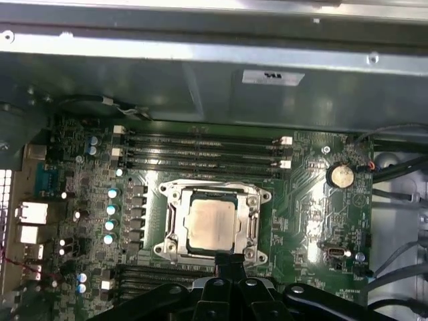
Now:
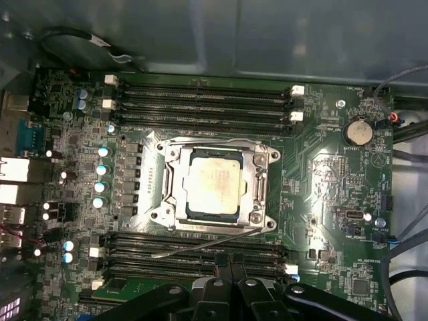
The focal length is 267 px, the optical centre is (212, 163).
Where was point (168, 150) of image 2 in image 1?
[171, 192]
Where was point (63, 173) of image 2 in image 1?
[77, 213]
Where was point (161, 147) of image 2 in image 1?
[164, 188]
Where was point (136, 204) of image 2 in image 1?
[142, 240]
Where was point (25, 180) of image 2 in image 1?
[44, 222]
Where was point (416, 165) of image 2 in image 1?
[394, 202]
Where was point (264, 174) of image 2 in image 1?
[256, 214]
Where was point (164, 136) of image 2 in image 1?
[167, 178]
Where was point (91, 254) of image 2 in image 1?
[103, 287]
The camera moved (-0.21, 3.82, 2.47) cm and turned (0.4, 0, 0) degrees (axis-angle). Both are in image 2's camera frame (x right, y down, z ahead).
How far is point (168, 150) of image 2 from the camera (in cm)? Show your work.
Match in image 1: (171, 192)
Lens distortion: small
Without the rotation = (171, 192) rotated by (-0.4, 0, 0) degrees = (171, 194)
Disparity in y = 194 - 150 = 44 px
Pixels from centre = 194 - 163 = 31 px
Depth = (focal length × move down - pixels from centre × move ahead) / disparity = (267 × 3.82 - 31 × 2.47) / 44 = (1019.94 - 76.57) / 44 = 943.37 / 44 = 21.4 cm
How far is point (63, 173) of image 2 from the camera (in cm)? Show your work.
Match in image 1: (77, 213)
Lens distortion: small
Without the rotation = (77, 213) rotated by (-0.4, 0, 0) degrees = (77, 215)
Disparity in y = 215 - 173 = 42 px
Pixels from centre = 215 - 163 = 52 px
Depth = (focal length × move down - pixels from centre × move ahead) / disparity = (267 × 3.82 - 52 × 2.47) / 42 = (1019.94 - 128.44) / 42 = 891.5 / 42 = 21.2 cm
